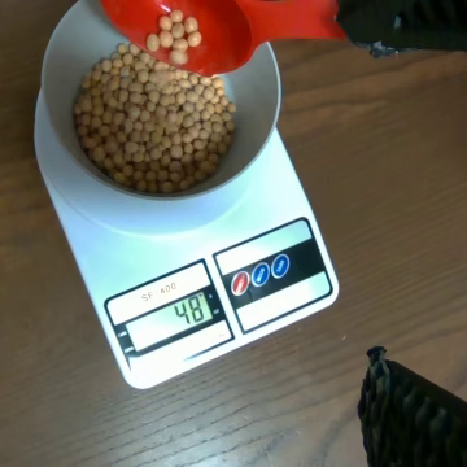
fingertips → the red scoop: 13.3 centimeters
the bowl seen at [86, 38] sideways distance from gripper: 4.9 centimeters left
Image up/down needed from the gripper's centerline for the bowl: Up
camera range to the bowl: 22.5 centimeters
